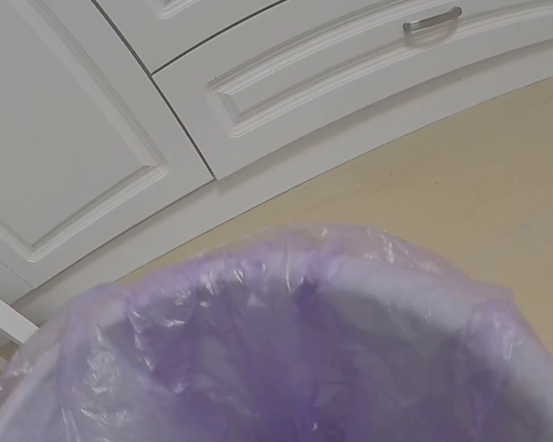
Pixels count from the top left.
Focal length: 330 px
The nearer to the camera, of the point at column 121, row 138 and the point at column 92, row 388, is the point at column 92, row 388.
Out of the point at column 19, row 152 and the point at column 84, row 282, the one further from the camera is the point at column 84, row 282.
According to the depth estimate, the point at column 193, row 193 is 0.525 m from the camera.
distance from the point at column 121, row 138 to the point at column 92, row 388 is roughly 0.403 m
